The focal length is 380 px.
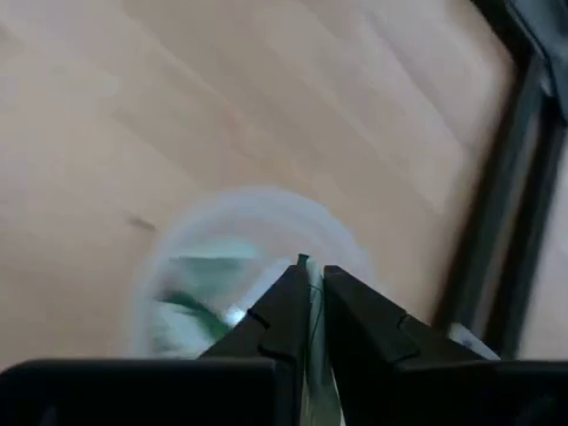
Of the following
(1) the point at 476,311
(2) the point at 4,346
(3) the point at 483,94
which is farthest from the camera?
(3) the point at 483,94

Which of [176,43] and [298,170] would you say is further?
[298,170]

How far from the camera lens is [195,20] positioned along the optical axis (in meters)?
0.21

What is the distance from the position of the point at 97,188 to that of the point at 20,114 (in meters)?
0.04

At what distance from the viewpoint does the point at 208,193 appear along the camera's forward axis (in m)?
0.20

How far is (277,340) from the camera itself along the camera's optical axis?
0.208 feet

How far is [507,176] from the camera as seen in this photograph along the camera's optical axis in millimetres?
336

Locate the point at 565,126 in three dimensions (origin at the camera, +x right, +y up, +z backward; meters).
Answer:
(0.295, 0.091, -0.405)

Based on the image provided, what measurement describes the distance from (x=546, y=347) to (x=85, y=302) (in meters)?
0.39

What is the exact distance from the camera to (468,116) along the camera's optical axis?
0.34 m

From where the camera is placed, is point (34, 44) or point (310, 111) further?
point (310, 111)

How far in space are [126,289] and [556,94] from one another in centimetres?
44.5

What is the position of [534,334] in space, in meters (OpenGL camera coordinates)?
(0.222, -0.108, -0.341)

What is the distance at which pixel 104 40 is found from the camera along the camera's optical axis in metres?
0.18

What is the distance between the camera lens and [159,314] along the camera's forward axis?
0.593 feet

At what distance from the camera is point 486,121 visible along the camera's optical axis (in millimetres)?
353

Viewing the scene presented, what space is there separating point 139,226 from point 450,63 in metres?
0.30
